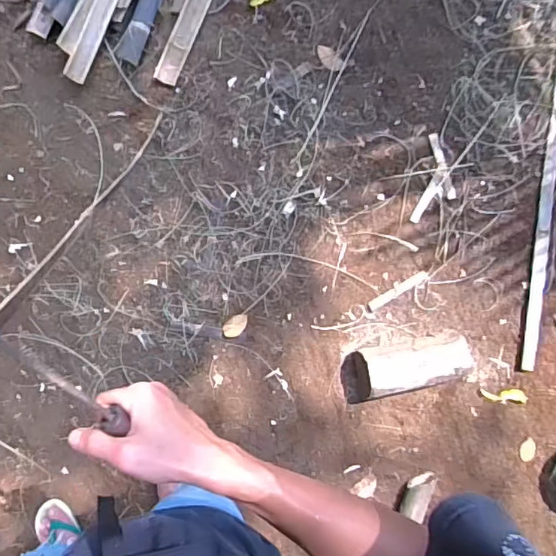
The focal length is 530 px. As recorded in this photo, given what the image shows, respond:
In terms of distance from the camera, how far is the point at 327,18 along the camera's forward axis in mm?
1736

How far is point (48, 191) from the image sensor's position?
146.7 cm

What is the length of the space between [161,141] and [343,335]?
765mm

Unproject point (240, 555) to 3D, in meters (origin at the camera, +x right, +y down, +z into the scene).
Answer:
(-0.040, 0.296, 0.529)

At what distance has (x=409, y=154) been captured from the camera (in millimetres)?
1705

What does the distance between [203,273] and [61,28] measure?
797 millimetres

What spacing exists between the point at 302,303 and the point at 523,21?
45.57 inches

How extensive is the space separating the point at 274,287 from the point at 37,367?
69.9 centimetres

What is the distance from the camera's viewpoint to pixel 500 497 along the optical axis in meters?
1.509

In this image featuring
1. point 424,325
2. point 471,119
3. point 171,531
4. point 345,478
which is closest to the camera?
point 171,531

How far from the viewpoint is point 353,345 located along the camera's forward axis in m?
1.544

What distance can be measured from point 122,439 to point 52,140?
1.314 m

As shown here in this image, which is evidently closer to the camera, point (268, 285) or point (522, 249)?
point (268, 285)

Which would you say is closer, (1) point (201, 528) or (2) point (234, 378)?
(1) point (201, 528)

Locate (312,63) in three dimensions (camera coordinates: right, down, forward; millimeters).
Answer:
(88, -627, 1700)

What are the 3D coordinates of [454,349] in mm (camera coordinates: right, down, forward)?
(466, 204, 1483)

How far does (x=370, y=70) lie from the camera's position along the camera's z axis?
5.700 feet

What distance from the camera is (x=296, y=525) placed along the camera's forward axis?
16.82 inches

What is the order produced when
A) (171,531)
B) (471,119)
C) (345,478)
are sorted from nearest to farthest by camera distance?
(171,531)
(345,478)
(471,119)

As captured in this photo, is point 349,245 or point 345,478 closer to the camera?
point 345,478

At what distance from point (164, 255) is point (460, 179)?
919mm

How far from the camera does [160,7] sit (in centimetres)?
160.5

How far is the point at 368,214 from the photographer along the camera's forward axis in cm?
164.7
